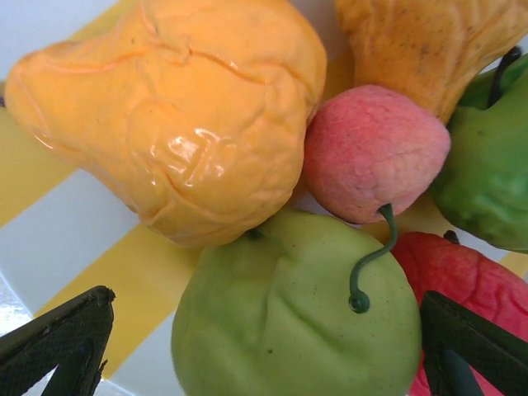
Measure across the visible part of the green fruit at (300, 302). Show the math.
Actual size ≈ 6.4 cm
Edges: (180, 302), (416, 302)
Size in pixels = 416 - 180 = 236 px
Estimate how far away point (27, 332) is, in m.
0.062
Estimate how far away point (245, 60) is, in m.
0.064
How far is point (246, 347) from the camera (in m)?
0.078
